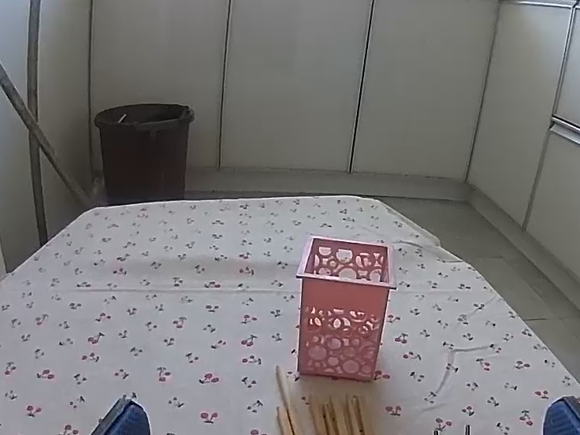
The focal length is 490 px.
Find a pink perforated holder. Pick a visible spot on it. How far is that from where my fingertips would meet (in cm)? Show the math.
Where the fingertips would meet: pixel (348, 397), depth ≈ 13.1 cm
Pink perforated holder: pixel (330, 340), depth ≈ 40.1 cm
Forward = object depth − fingertip depth = 40.1 − 13.1 = 27.0 cm
Right of the fingertips ≈ -1.5 cm
Down from the fingertips ≈ 2.3 cm
Distance = √(forward² + right² + down²) = √(27.0² + (-1.5)² + 2.3²) = 27.1 cm
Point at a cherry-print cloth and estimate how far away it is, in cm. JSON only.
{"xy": [159, 304], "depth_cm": 48.3}
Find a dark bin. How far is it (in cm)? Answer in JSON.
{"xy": [142, 137], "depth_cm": 102.8}
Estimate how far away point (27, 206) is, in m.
0.823
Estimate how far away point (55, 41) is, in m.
0.877
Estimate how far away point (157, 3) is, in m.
1.111
